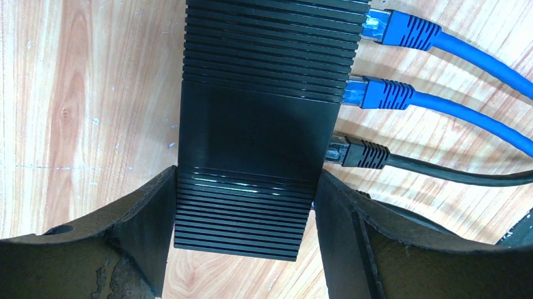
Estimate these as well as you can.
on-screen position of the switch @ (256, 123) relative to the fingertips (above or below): above
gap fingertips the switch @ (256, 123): 3.7 cm
